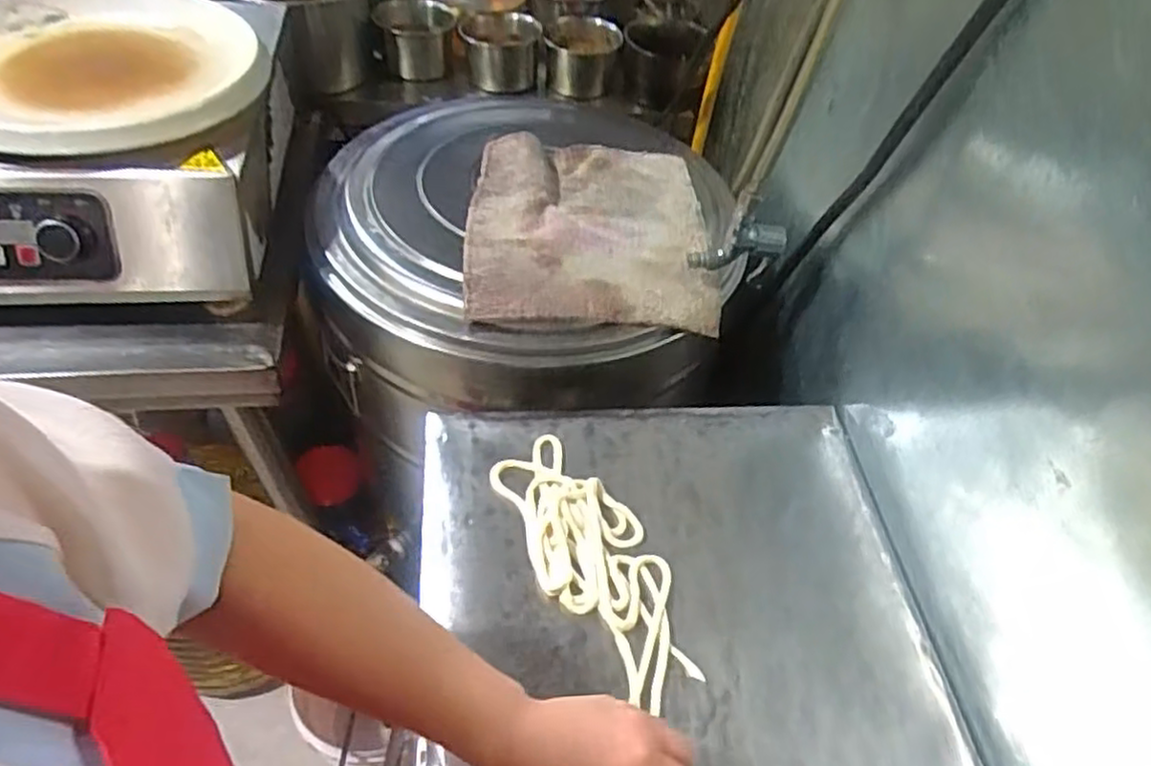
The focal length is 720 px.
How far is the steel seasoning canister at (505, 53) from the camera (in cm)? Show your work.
Edges: (457, 31), (542, 31)
Actual span ~ 12.4 cm
Span in pixels = 542 - 457 = 85 px
Distance = focal length * actual span / span in pixels = 720 * 12.4 / 85 = 105.0 cm
